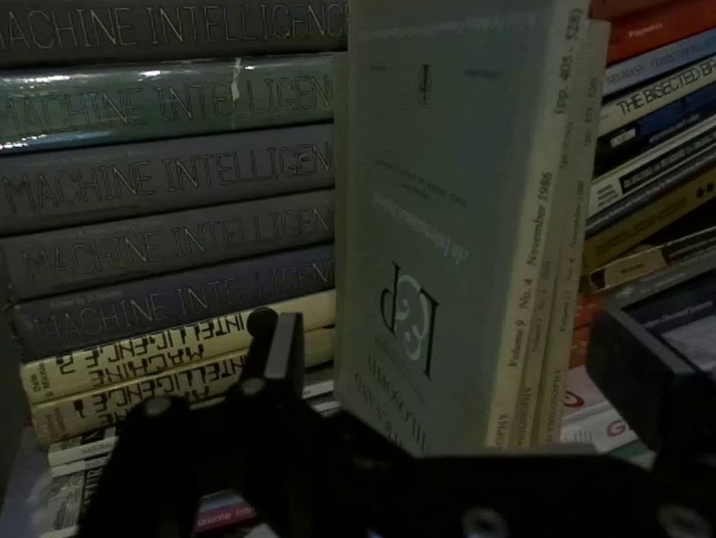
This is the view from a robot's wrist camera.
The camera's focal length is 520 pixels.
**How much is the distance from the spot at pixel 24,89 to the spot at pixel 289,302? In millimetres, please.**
Roughly 199 mm.

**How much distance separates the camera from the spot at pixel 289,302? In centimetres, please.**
Roughly 36.8 cm.

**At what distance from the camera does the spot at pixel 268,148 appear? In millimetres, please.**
Roughly 326 mm.

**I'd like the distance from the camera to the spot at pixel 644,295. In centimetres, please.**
Roughly 50.4 cm.

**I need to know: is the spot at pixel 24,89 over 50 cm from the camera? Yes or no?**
No.

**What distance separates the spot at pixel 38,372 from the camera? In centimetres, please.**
Roughly 31.9 cm.

